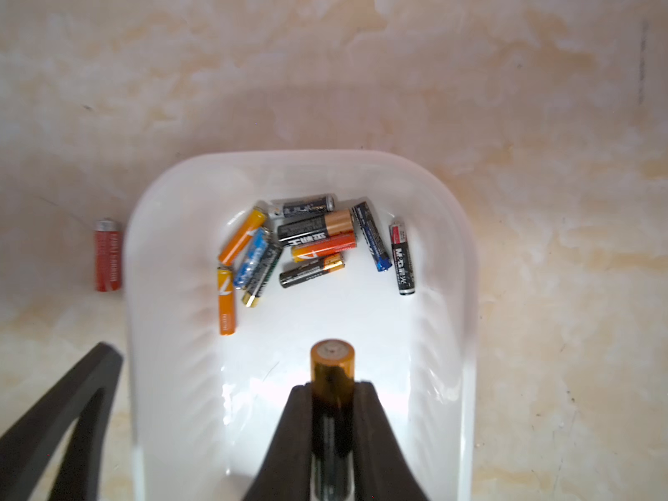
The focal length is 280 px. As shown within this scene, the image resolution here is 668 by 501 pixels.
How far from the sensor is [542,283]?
0.593 ft

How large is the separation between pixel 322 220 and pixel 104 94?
186 millimetres

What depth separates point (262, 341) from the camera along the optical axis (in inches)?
7.88

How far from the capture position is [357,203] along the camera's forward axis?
184mm

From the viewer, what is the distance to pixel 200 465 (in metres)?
0.202

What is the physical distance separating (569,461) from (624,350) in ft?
0.254

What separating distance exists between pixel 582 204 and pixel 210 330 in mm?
257

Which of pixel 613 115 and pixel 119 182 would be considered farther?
pixel 119 182

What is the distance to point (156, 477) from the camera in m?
0.167

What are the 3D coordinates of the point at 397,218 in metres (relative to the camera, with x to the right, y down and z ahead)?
(0.042, -0.020, 0.186)

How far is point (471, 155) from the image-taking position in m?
0.179

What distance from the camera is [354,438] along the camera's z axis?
0.065 metres

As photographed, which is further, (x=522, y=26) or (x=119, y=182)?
(x=119, y=182)

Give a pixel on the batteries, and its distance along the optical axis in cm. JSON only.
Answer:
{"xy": [307, 242], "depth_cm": 18.6}

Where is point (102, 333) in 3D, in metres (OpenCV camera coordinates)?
(-0.182, 0.061, 0.217)

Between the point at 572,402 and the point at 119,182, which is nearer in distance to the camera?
the point at 572,402

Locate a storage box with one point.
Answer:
(168, 260)

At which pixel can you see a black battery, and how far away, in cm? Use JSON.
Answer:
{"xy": [402, 265], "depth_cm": 18.3}

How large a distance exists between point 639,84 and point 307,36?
20.3cm

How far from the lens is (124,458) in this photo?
22.3 cm
